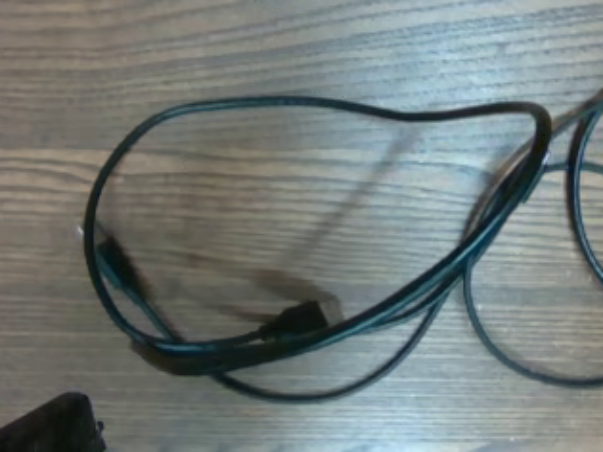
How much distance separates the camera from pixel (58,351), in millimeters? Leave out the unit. 353
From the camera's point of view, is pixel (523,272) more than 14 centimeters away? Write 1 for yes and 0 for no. 1
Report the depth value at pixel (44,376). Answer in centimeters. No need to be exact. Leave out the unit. 36
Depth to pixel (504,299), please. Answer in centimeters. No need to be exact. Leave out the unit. 34
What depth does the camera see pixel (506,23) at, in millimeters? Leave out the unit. 321
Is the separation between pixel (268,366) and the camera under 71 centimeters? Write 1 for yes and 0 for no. 1
